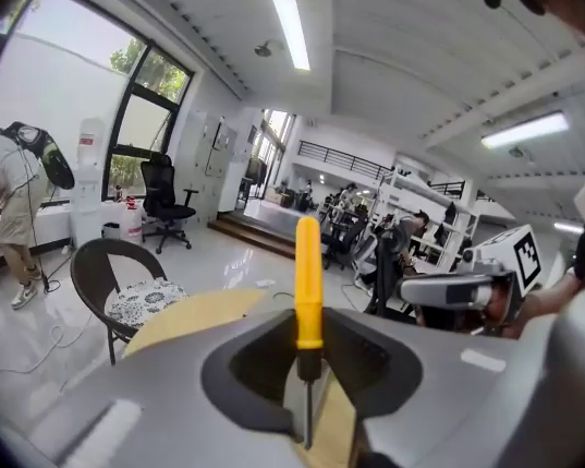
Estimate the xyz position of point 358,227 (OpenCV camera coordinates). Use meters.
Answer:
(1.213, -0.117, 2.857)

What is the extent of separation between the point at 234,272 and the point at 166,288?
116.2 cm

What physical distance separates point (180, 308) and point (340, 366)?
0.451 meters

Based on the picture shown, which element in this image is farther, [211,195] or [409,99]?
[211,195]

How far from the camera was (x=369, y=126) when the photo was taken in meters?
2.592

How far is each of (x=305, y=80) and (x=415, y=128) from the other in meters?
2.092

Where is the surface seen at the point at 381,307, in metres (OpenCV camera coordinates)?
(0.511, 0.426, 0.829)

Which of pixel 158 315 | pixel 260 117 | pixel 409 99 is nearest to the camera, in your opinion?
pixel 158 315

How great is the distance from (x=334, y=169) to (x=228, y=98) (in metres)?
3.244

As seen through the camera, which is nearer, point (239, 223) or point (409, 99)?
point (409, 99)

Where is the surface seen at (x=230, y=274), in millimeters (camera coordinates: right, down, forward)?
(-727, 473, 1843)

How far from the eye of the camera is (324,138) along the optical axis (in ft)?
14.286

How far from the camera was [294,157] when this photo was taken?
463.4 cm

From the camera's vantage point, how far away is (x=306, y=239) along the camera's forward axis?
11.7cm

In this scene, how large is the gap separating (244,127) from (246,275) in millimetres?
3491

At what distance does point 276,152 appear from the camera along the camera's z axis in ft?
15.431

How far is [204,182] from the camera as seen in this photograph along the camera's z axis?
251.1 centimetres

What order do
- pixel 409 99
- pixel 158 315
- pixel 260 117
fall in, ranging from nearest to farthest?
1. pixel 158 315
2. pixel 409 99
3. pixel 260 117

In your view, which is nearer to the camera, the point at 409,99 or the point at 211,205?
the point at 409,99

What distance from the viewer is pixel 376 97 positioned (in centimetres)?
189.8

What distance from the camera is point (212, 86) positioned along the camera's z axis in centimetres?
209.0

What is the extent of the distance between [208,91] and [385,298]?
3599 mm

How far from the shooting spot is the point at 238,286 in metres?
1.690
